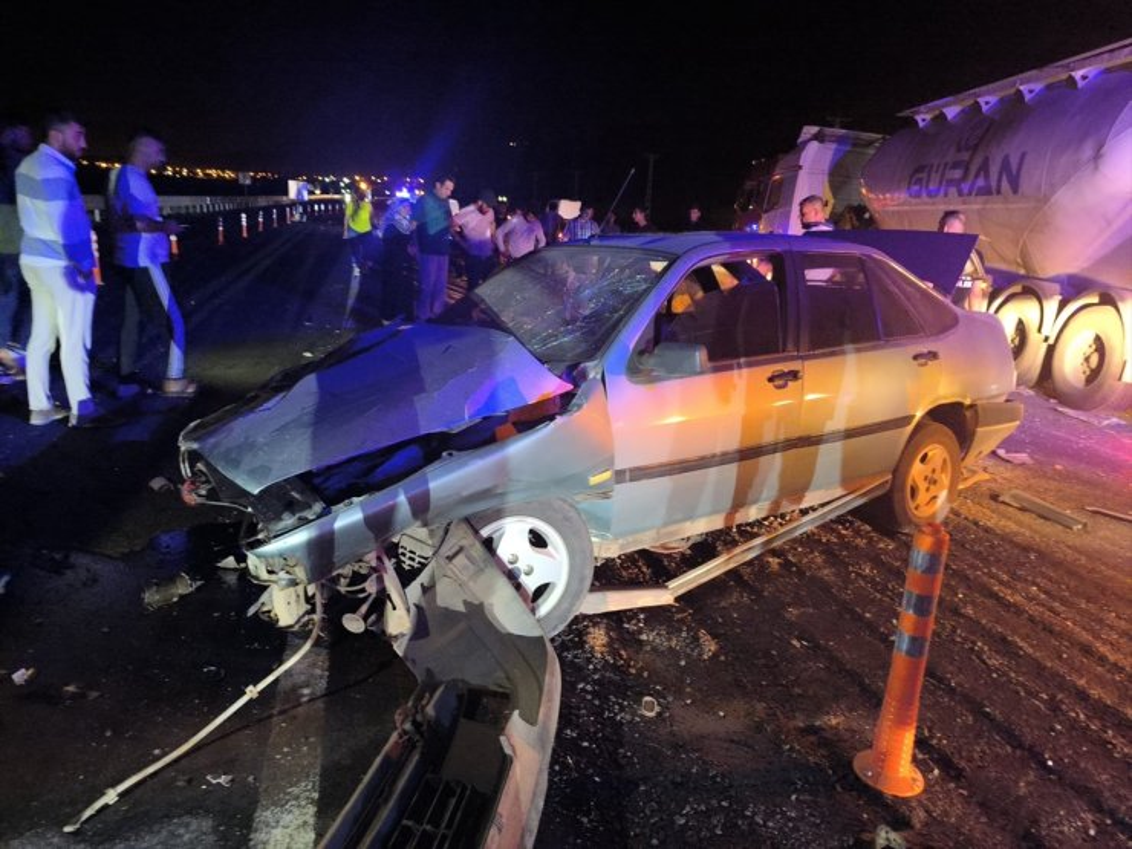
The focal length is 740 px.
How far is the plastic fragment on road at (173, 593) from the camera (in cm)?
322.5
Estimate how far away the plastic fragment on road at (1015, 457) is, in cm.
644.9
